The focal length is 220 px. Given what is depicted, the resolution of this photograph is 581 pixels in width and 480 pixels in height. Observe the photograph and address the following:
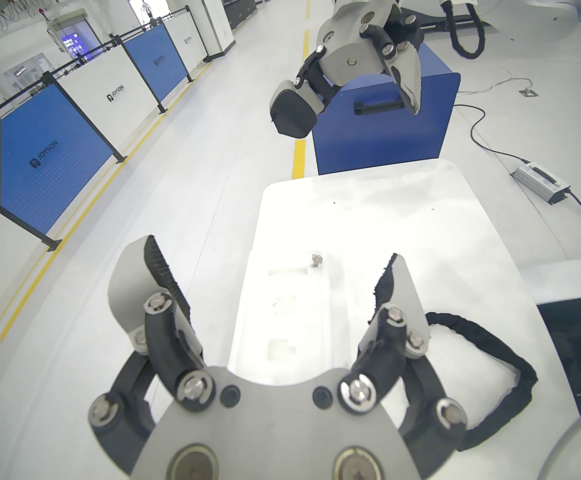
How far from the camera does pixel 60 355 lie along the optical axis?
1332mm

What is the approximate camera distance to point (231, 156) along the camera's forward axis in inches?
85.67

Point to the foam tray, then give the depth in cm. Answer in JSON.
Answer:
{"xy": [290, 318], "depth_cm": 44.9}

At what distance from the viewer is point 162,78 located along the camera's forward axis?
377.0 centimetres

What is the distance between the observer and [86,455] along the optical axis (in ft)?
3.09

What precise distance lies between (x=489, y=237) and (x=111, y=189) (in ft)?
10.76

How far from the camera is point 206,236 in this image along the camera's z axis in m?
1.60

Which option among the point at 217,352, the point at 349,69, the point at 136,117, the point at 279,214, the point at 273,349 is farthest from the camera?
the point at 136,117

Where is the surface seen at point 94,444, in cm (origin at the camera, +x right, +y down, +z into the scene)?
(-92.6, 100.9, 96.6)

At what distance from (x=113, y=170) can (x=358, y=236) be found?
3523 mm

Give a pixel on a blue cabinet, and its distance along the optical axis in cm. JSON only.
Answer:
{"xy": [381, 132], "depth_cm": 67.0}

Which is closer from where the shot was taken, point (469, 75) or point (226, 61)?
point (469, 75)

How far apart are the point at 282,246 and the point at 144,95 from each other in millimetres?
4312

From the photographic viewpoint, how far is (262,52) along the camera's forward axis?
4245mm

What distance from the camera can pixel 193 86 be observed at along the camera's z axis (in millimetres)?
4244

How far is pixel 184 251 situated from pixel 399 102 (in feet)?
4.87

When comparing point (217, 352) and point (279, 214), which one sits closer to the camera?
point (279, 214)

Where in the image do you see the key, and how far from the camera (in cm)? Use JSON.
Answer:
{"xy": [316, 259], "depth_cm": 50.9}

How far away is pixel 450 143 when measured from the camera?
1496mm

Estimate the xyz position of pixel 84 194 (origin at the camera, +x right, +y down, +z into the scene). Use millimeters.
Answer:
(-2461, -629, 2633)
